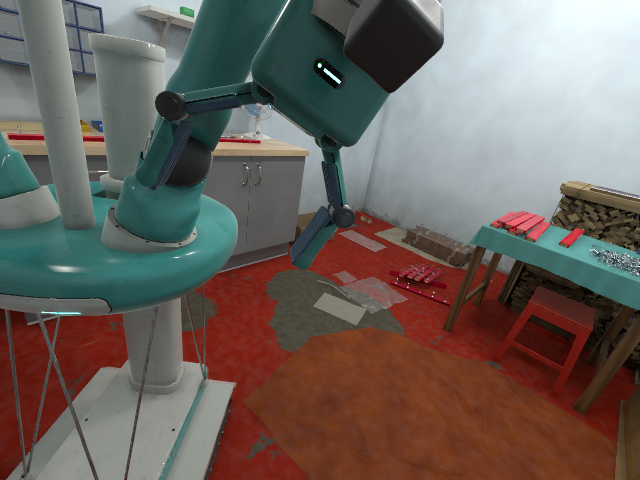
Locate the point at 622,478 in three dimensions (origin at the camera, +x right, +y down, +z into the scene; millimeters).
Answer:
(1221, 963, 1232)

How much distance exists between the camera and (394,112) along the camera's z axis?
3.367 m

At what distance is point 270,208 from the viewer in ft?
7.037

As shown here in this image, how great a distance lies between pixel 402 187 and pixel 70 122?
327.7 cm

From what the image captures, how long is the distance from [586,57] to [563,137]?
1.813 ft

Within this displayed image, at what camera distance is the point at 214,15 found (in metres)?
0.380

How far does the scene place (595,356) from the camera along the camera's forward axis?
5.979ft

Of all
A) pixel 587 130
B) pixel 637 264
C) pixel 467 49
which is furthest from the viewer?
pixel 467 49

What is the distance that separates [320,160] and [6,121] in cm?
221.7

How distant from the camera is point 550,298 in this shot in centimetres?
165.3

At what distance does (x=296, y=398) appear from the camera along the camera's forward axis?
1.333m

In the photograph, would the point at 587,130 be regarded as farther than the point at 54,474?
Yes

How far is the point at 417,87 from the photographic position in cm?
313.6

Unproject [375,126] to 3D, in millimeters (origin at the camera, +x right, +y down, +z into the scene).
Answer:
(629, -1286, 3458)

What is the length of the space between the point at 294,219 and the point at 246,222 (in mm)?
428

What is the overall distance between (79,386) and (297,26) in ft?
5.270

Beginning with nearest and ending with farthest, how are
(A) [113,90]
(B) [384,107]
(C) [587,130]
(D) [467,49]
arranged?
(A) [113,90] < (C) [587,130] < (D) [467,49] < (B) [384,107]

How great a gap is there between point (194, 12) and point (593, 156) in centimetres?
294.4

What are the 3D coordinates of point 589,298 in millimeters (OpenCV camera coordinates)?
(1722, 374, 1949)

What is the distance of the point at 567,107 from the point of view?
2343 millimetres

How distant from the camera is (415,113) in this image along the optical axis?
10.502 ft

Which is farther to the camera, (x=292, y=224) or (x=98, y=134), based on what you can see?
(x=292, y=224)

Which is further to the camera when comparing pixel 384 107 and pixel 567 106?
pixel 384 107
